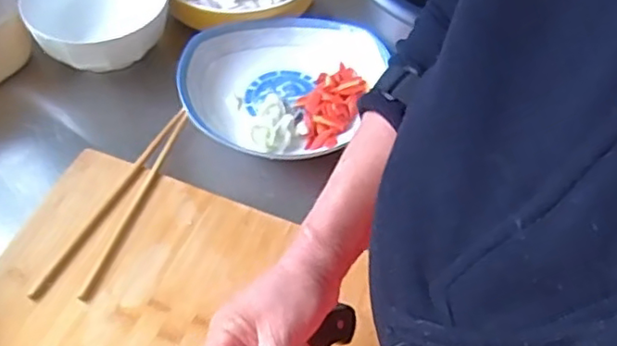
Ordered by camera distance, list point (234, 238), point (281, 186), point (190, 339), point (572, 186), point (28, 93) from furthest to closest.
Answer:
point (28, 93)
point (281, 186)
point (234, 238)
point (190, 339)
point (572, 186)

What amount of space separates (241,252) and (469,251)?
0.366 metres

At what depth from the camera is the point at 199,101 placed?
0.629 m

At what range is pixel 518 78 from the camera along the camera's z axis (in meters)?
0.205

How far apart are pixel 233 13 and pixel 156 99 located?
12.9 cm

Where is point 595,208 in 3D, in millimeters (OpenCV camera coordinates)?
(78, 10, 168)

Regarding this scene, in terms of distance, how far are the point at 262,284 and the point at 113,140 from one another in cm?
34.8

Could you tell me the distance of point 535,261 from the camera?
178 mm

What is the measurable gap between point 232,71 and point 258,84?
0.032 m

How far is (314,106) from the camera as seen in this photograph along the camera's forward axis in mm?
645

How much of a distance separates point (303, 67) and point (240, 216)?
0.697 feet

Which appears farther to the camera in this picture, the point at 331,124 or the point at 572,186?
the point at 331,124

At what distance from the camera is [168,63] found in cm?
71.4

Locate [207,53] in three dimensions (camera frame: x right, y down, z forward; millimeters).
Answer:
(-108, -129, 666)

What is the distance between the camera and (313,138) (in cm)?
62.6

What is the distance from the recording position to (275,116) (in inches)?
24.87

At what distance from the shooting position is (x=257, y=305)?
392 mm

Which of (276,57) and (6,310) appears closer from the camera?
(6,310)

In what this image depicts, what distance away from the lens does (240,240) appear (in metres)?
0.551

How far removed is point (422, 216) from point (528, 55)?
0.065 meters

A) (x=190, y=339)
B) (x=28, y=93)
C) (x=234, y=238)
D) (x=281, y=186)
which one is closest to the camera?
(x=190, y=339)

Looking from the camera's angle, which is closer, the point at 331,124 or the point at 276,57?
the point at 331,124

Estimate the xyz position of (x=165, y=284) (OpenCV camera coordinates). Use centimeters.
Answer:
(-12.0, 9.4, 52.0)
